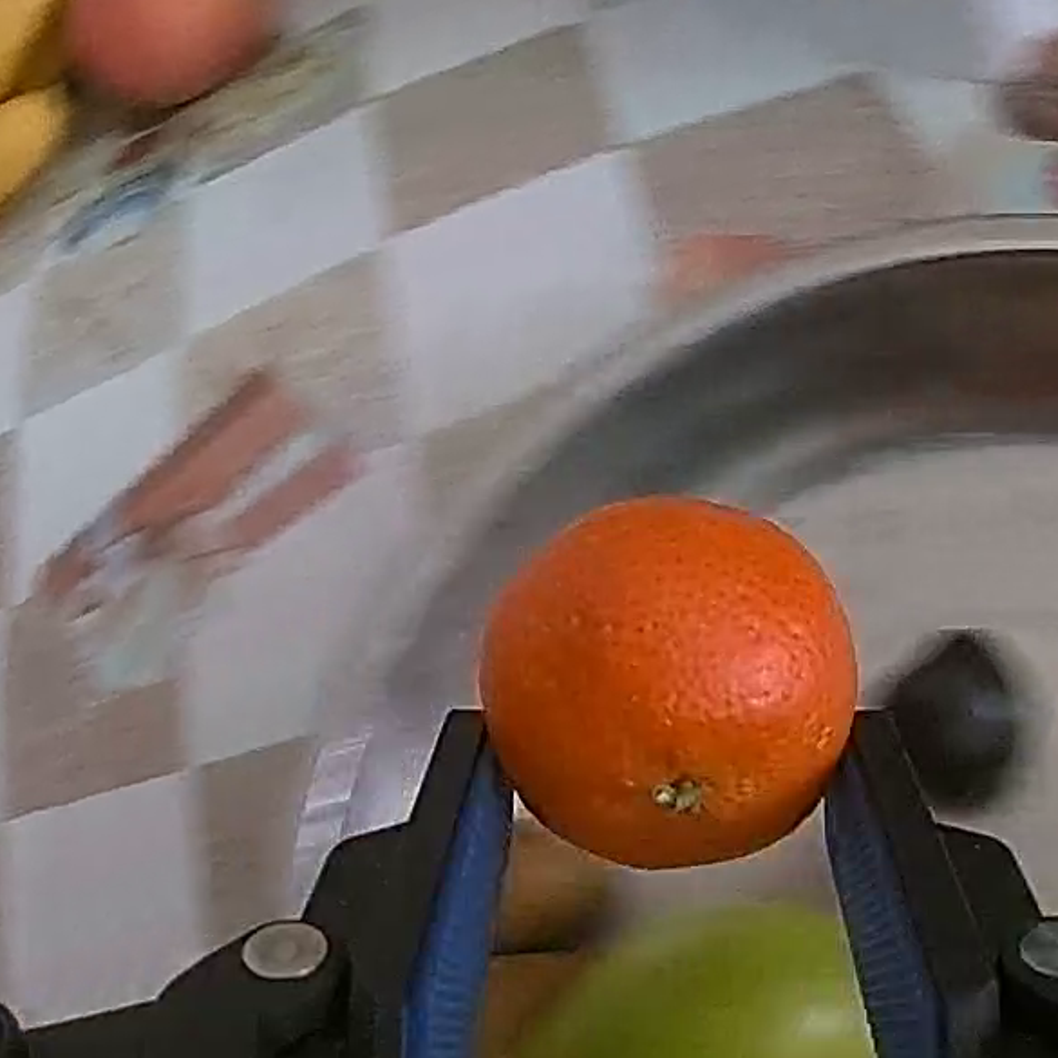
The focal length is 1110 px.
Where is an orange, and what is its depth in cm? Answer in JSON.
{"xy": [666, 664], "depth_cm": 9.9}
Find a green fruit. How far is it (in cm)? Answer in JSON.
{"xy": [717, 1031], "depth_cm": 13.8}
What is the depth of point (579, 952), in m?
0.17
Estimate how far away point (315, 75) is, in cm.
32.7
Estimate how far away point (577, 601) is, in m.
0.10
